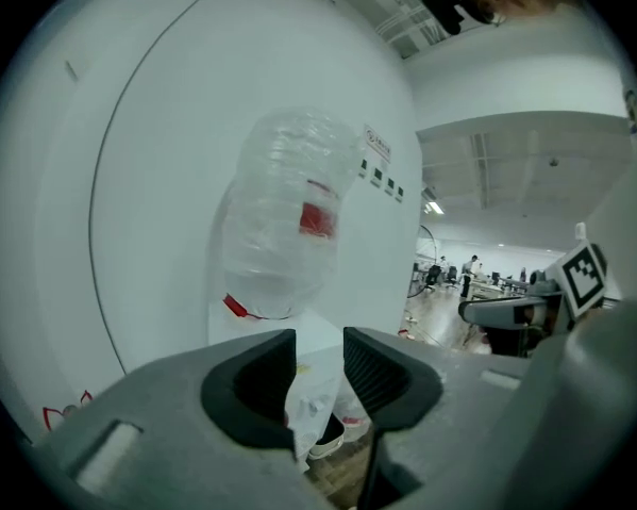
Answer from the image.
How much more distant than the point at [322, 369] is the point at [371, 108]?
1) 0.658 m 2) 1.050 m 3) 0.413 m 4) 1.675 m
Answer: 3) 0.413 m
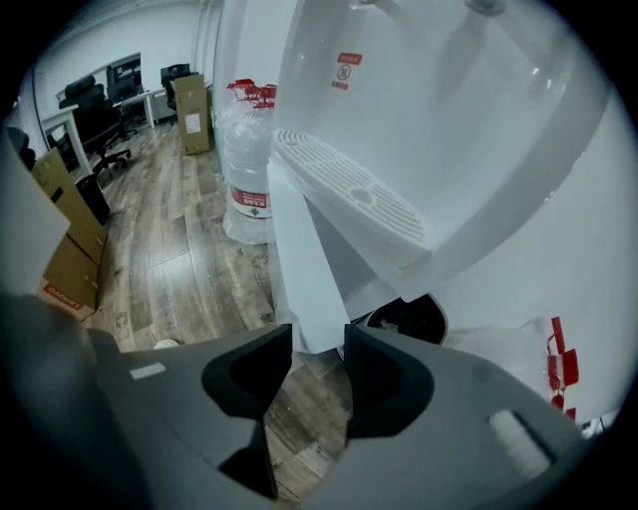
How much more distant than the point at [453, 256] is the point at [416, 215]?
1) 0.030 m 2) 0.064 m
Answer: 1) 0.030 m
